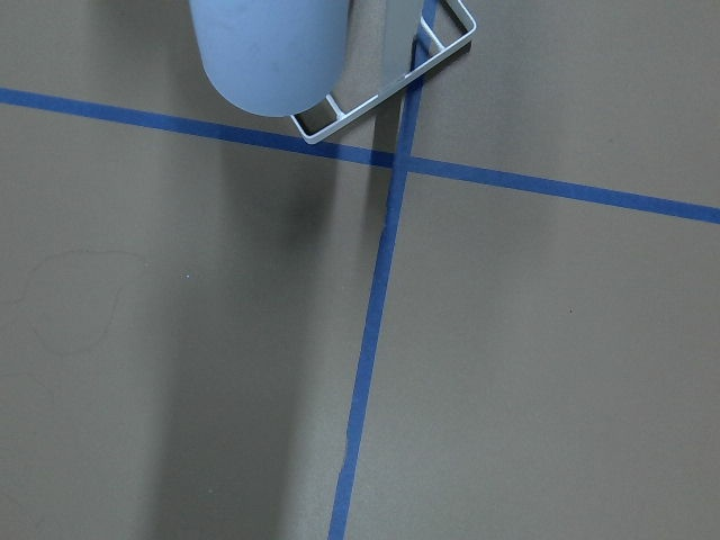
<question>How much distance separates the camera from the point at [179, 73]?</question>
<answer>About 34.5 cm.</answer>
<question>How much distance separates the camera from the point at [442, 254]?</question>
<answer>About 33.9 cm.</answer>
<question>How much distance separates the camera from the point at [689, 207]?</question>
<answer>About 33.9 cm.</answer>
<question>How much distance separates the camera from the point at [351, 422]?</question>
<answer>About 33.7 cm.</answer>
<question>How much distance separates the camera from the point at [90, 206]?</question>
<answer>About 34.3 cm.</answer>
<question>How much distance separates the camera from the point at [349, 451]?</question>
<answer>About 33.6 cm.</answer>
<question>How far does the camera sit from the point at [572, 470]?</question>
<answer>About 33.4 cm.</answer>
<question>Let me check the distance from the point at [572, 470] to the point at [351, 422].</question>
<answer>About 14.6 cm.</answer>
